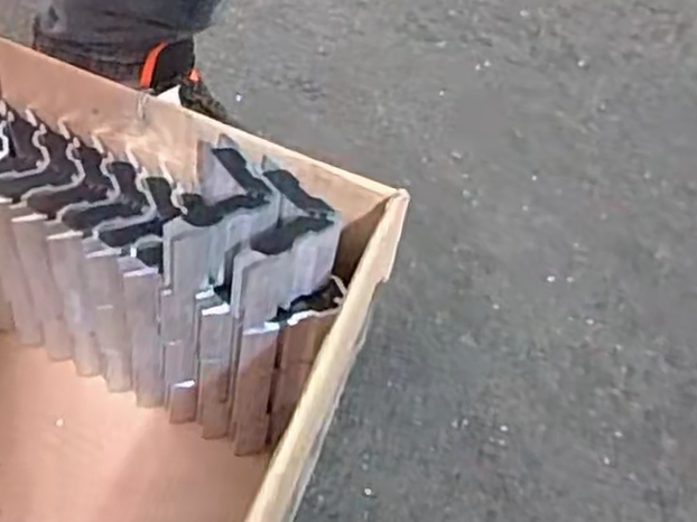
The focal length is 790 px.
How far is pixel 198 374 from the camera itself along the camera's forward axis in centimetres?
45.9

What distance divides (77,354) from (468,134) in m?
0.439

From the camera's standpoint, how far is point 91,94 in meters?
0.443

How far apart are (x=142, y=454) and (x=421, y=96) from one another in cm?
45.7

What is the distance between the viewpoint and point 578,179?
0.761 meters

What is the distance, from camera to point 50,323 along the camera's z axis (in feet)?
1.586

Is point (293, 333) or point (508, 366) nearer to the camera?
point (293, 333)

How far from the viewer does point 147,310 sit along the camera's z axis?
0.431 meters

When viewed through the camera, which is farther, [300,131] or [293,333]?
[300,131]

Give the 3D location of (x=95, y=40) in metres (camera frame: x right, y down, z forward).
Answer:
(-0.181, -0.157, 0.534)

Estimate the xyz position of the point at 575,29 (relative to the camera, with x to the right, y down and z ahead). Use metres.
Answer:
(0.243, -0.259, 0.916)

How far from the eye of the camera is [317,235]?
389 mm

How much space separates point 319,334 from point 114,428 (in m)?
0.168

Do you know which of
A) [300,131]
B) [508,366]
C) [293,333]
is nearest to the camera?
[293,333]

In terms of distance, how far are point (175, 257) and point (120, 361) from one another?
0.138m

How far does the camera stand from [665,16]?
0.965 m

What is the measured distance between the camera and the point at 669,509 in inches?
22.49

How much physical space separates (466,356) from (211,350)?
23.9cm

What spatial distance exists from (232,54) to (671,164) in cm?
42.9

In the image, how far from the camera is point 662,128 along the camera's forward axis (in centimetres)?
83.0

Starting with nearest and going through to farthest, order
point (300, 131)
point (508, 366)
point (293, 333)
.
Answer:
point (293, 333)
point (508, 366)
point (300, 131)

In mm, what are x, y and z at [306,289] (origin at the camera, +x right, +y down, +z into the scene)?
(-24, 14, 415)
